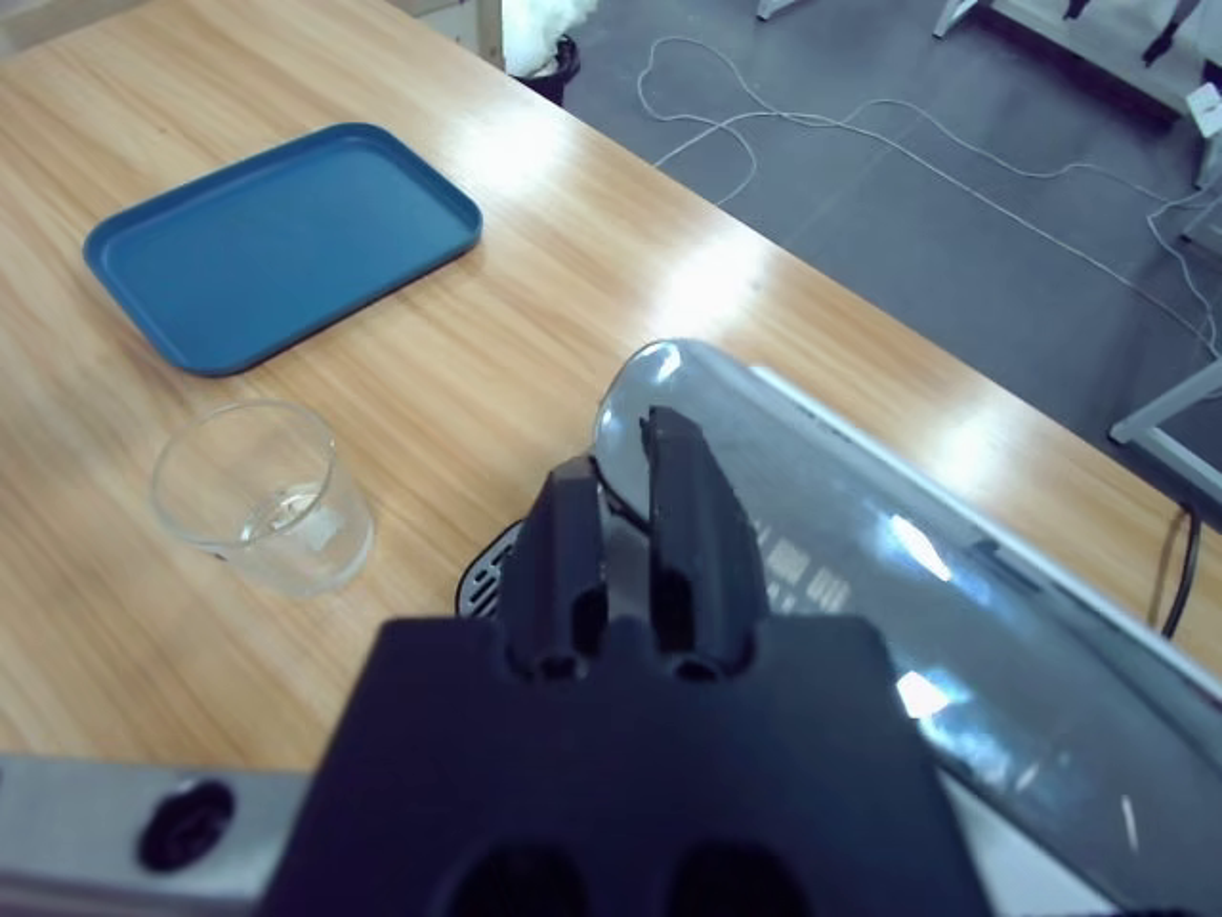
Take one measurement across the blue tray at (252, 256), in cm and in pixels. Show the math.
Real size ≈ 22.6 cm
Opposite edges: (129, 317), (430, 166)
Apparent size = √((430 - 129)² + (317 - 166)²) = 337 px
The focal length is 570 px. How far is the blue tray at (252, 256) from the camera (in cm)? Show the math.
Depth = focal length · real size / apparent size = 570 · 22.6 / 337 = 38.2 cm
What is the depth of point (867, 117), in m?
1.98
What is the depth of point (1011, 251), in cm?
175.1
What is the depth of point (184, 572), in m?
0.29
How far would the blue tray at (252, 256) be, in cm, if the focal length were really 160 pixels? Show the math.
Depth = focal length · real size / apparent size = 160 · 22.6 / 337 = 10.7 cm
